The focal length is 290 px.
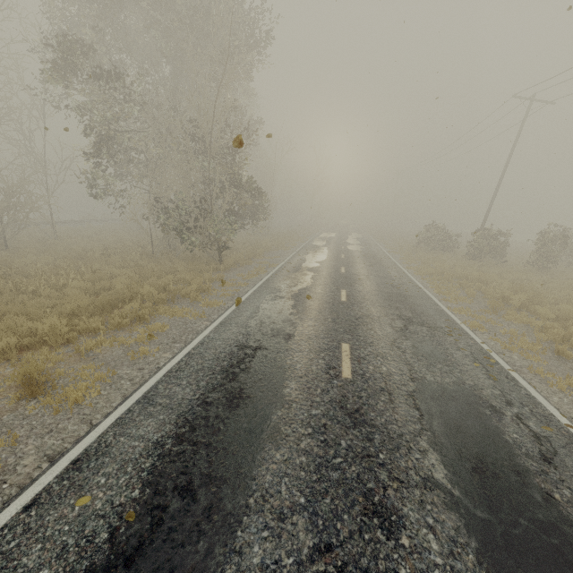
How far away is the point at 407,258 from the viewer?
2181 cm

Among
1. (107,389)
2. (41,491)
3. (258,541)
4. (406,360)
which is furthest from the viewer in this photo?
(406,360)

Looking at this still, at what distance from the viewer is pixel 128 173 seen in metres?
19.1

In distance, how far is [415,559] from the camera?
271 cm

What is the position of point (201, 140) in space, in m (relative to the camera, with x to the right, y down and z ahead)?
(-3.98, -6.89, 13.48)

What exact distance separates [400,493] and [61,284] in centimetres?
1267

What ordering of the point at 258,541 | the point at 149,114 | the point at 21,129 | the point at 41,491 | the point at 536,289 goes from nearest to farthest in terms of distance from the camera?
the point at 258,541 → the point at 41,491 → the point at 536,289 → the point at 149,114 → the point at 21,129

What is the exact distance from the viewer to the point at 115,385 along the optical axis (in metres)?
5.51

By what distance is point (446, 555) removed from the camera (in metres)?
2.75

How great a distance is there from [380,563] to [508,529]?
1.52 meters

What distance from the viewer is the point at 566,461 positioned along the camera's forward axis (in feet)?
13.1

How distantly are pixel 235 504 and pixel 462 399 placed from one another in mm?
4242

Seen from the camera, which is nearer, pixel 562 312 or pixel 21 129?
pixel 562 312

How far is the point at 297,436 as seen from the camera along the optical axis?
4.11m

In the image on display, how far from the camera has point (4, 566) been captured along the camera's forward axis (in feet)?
8.52

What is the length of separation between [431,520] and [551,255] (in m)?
21.3

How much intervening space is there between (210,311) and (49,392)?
4.90 m

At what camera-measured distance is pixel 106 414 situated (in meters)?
4.70

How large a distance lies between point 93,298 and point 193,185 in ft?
31.2

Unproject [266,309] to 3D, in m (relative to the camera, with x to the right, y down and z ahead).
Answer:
(-0.65, 0.74, 9.31)

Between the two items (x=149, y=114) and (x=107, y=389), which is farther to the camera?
(x=149, y=114)

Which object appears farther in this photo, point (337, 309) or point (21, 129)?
point (21, 129)

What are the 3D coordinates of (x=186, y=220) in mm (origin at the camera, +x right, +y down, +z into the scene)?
(-5673, -3740, 16281)
